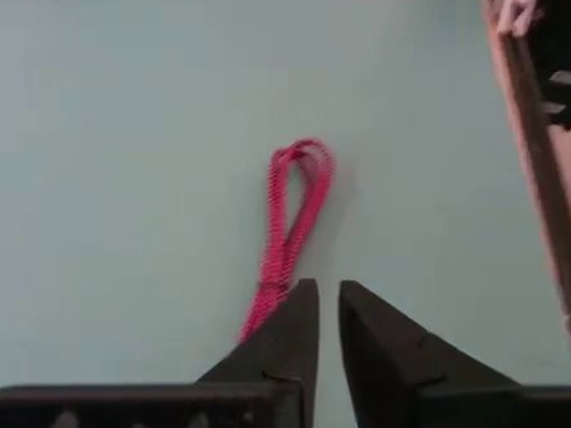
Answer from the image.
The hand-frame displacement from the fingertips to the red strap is 0.1 inches to the left, 0.5 inches up and 5.4 inches forward.
